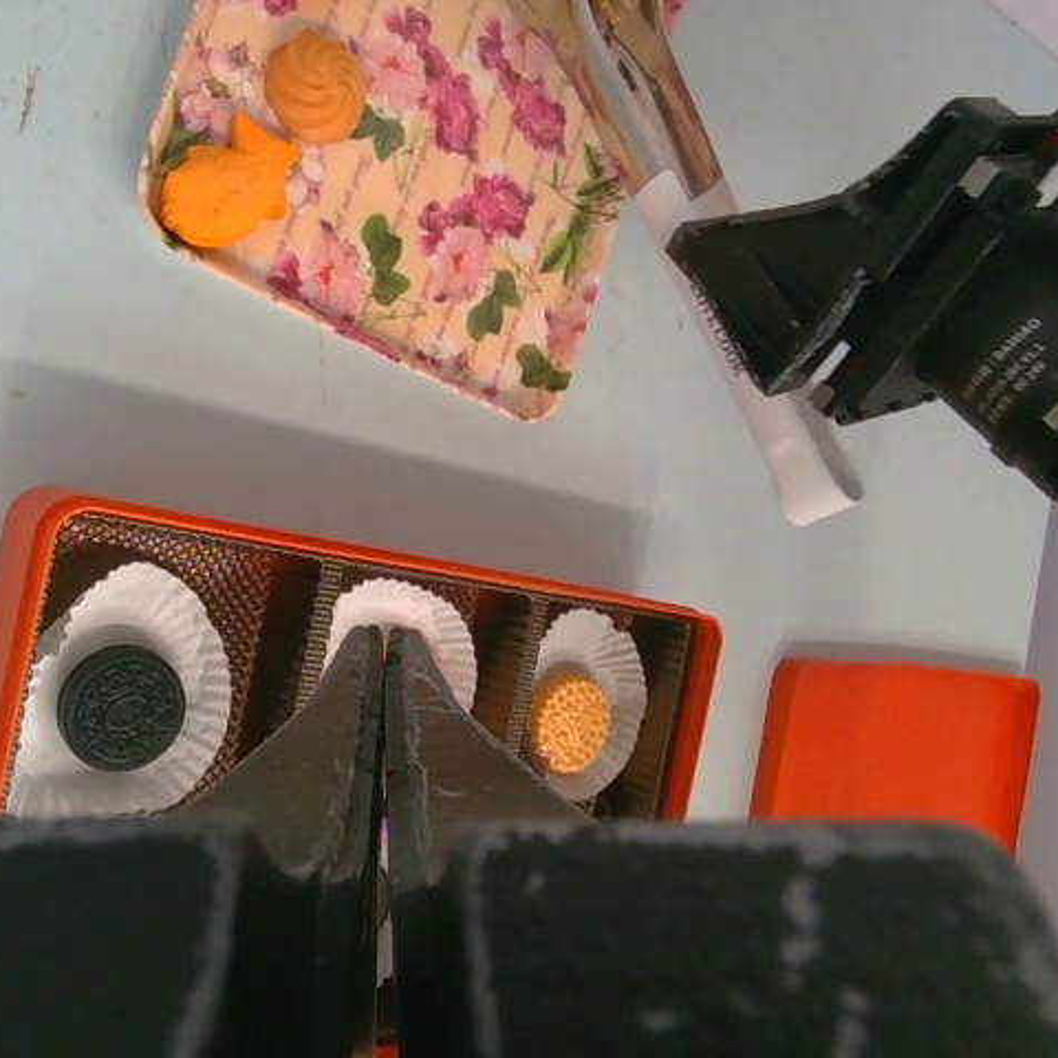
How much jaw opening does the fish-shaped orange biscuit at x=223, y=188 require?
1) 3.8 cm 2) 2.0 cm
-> 1)
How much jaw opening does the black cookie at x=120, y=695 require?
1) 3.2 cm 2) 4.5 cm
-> 2)
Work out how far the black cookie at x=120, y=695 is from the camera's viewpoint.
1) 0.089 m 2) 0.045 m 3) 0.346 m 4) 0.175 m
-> 3)
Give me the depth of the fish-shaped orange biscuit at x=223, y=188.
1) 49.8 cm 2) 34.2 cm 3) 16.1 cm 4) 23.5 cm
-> 2)
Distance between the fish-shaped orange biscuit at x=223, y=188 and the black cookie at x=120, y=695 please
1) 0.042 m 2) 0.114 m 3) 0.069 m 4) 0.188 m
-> 4)
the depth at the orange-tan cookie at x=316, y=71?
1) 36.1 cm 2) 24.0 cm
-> 1)
